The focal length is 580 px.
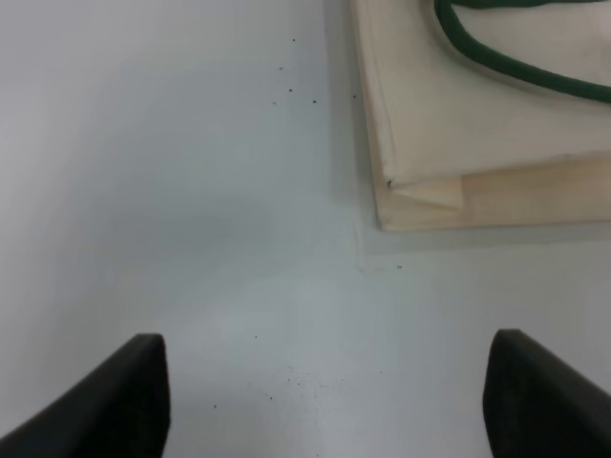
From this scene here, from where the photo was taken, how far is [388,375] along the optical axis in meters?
0.338

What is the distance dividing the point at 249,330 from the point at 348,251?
0.265 ft

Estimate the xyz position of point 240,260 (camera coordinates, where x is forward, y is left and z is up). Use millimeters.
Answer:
(366, 45, -18)

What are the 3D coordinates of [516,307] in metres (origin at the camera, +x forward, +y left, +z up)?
(0.360, -0.127, -0.046)

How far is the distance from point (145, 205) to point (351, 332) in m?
0.157

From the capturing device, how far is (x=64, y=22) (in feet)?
1.489

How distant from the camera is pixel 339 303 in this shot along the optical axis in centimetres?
35.6

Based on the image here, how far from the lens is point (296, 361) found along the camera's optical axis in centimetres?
34.0

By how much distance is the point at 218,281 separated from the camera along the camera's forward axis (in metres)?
0.359

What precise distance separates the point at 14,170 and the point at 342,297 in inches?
9.21

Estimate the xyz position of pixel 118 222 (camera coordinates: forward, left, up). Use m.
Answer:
(0.375, 0.124, 0.006)

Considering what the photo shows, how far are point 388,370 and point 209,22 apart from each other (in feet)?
0.983

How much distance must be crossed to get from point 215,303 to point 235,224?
2.16 inches

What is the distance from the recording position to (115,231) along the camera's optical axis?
14.64 inches

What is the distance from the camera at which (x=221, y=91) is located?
0.427 meters

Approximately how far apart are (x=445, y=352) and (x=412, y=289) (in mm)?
43

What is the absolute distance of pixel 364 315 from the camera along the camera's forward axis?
353 mm

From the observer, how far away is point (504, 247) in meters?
0.378
